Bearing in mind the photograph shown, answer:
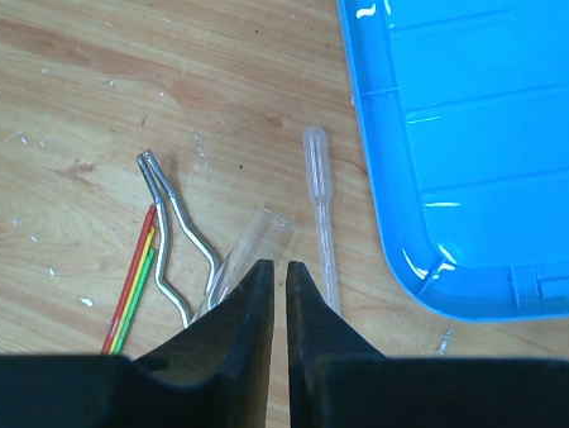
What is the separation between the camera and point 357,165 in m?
0.255

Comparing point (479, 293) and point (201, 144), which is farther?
point (201, 144)

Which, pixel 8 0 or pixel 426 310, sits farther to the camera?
pixel 8 0

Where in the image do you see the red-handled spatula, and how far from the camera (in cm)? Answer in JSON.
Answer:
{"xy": [139, 247], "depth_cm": 26.5}

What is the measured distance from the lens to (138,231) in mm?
268

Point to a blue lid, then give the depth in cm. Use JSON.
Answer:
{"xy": [532, 99], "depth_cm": 23.7}

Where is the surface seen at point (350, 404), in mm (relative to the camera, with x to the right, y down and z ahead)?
(4, 12, 32)

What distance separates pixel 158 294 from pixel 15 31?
16.9 centimetres

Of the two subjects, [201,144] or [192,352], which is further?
[201,144]

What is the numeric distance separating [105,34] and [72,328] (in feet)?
0.531

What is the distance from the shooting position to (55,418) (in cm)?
3.2

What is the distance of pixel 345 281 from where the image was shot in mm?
254

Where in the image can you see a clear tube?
(238, 253)

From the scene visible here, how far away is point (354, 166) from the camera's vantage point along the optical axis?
10.03 inches

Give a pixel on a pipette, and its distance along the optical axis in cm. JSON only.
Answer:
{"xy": [318, 213], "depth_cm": 25.6}

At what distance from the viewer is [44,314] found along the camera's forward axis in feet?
0.895

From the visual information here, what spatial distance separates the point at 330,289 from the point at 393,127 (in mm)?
89

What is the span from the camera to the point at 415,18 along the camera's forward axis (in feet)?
0.807

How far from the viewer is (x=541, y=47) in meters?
0.237

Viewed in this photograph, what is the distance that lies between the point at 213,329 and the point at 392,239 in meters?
0.168

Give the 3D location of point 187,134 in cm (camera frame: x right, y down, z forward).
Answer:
(-5.2, -4.2, 26.5)
